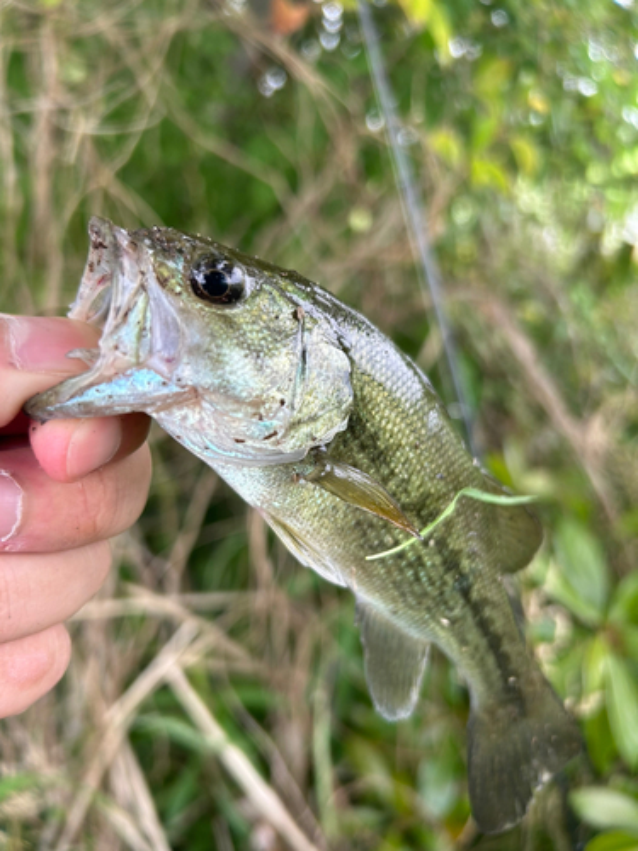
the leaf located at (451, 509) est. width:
0.002 meters
